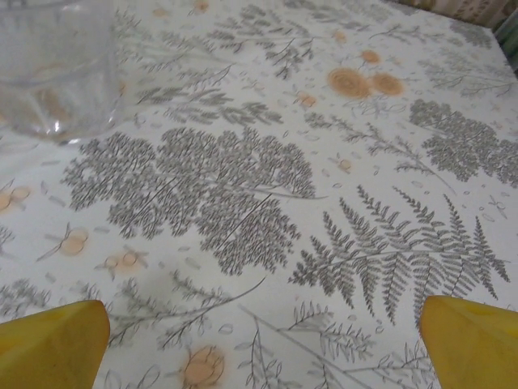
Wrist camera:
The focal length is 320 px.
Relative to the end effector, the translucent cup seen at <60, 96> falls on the left.
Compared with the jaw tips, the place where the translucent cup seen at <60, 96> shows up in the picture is higher.
